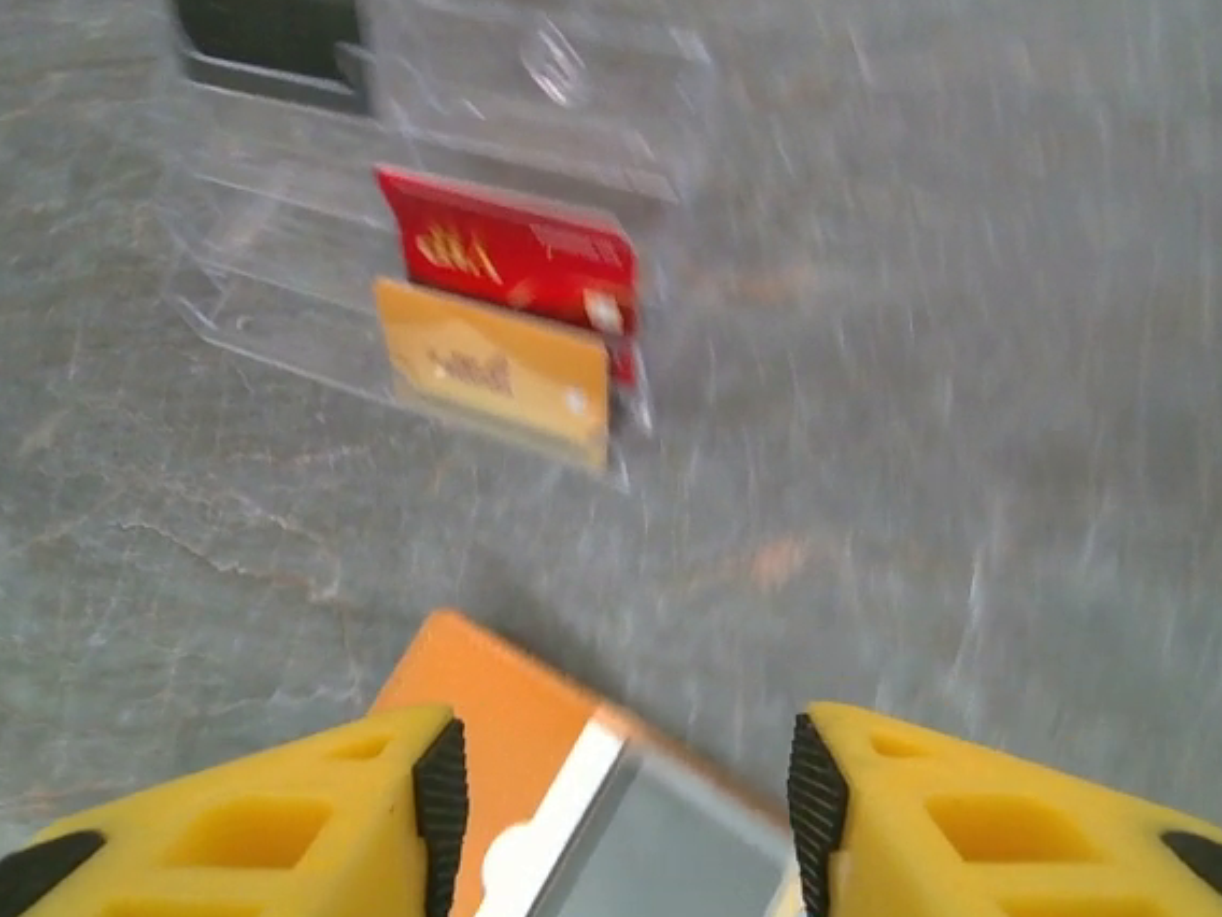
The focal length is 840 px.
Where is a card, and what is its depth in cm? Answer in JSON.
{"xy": [547, 259], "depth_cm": 25.5}
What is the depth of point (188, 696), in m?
0.296
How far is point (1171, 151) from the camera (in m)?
0.296
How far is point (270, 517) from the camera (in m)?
0.314
